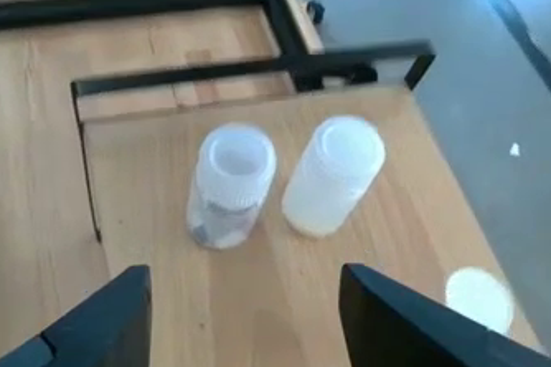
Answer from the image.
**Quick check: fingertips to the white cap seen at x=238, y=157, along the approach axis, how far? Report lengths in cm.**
11.7

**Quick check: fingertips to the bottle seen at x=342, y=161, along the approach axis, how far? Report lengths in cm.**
12.2

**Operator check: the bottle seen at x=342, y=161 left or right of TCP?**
right

